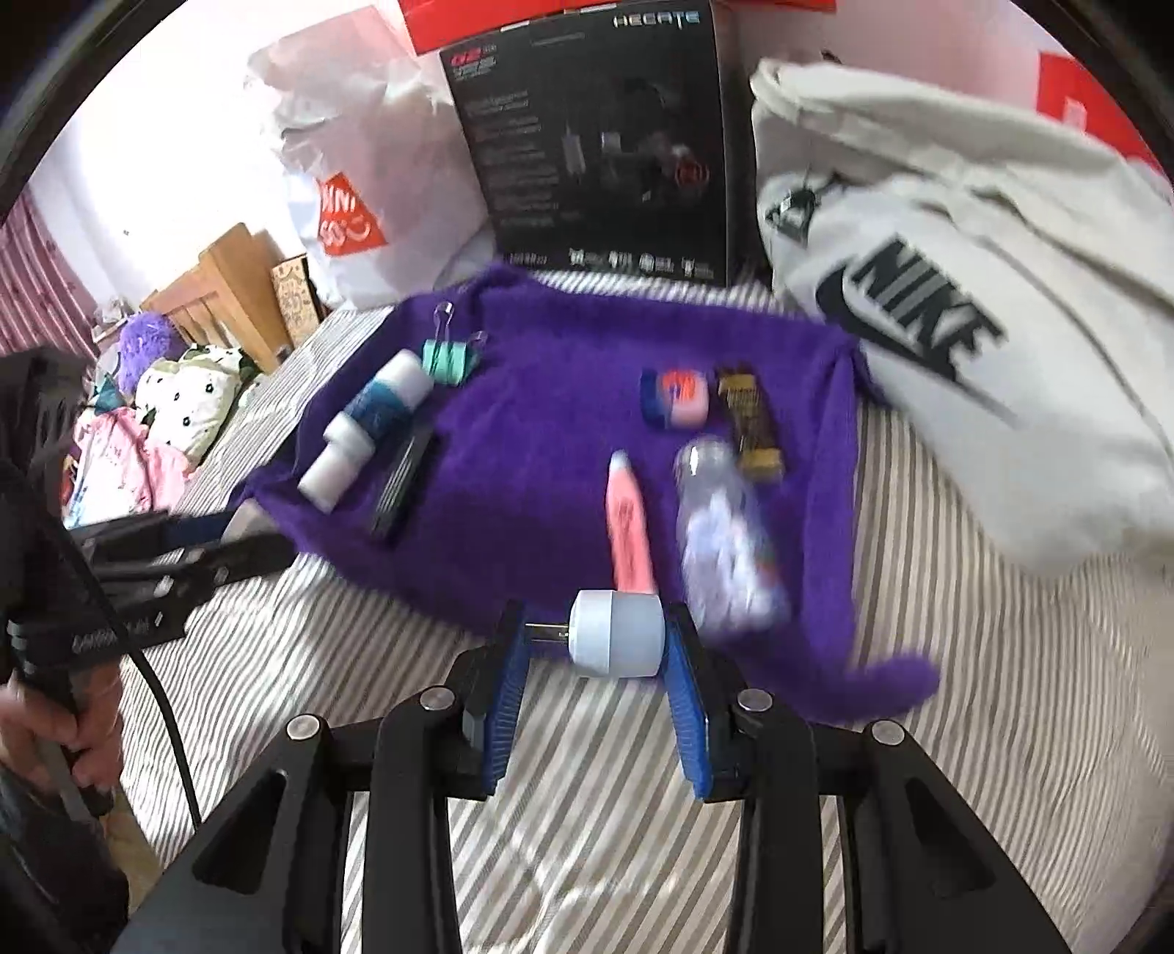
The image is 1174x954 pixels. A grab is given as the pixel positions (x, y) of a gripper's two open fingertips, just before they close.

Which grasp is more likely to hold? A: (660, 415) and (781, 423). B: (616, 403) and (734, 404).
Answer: B

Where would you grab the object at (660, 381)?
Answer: [[623, 407], [726, 408]]

